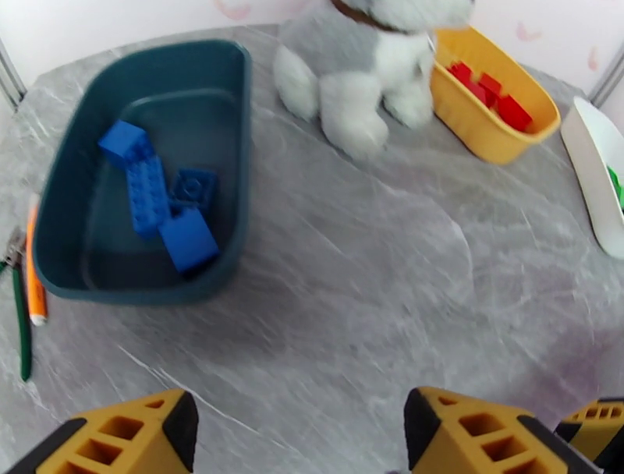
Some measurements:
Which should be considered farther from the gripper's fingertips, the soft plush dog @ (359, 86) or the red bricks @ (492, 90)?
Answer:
The red bricks.
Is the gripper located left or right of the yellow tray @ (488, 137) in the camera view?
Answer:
Left.
